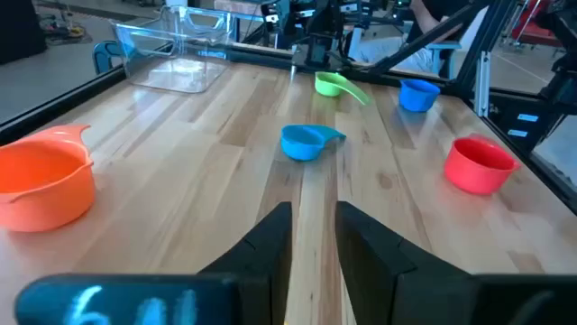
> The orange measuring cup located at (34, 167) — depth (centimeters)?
28.5 cm
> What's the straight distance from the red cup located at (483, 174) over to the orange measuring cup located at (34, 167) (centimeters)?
50.3 cm
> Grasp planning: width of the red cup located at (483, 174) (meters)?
0.079 m
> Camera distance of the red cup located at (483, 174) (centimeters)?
36.5 cm
